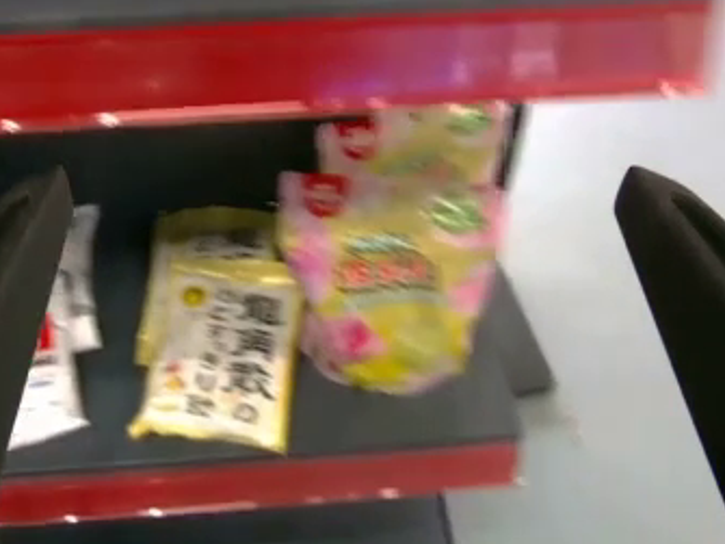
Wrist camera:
Any idea how wide the yellow packet is? Tell me briefly. Best guess: 11.7 cm.
Quick one: depth of the yellow packet? Tell me briefly. 66.0 cm or so.
